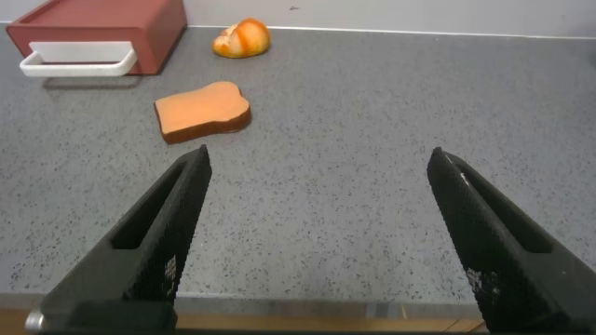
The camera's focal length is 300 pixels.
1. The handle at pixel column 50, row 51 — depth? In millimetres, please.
454 mm.
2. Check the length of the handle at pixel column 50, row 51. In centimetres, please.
15.6 cm.
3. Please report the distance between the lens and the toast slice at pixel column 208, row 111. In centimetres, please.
39.2 cm.
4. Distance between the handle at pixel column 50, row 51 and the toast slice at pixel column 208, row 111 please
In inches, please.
11.2 in.
